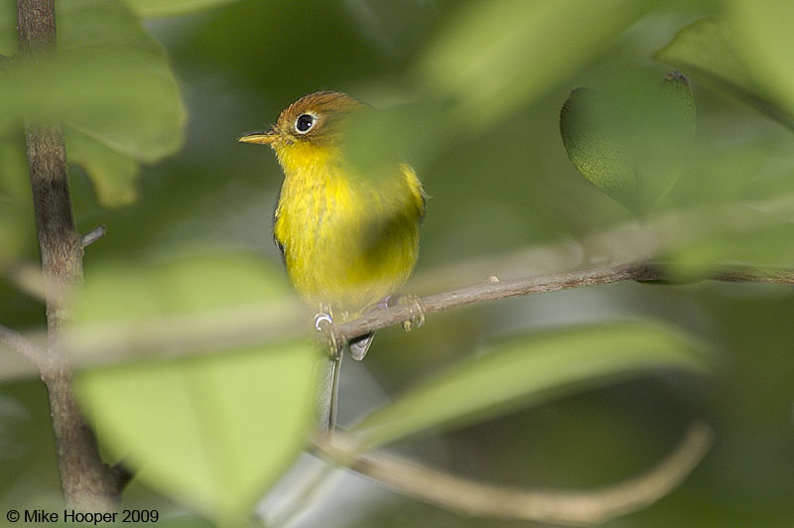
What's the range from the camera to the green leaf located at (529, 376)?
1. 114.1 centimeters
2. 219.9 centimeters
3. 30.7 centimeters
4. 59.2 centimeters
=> 3. 30.7 centimeters
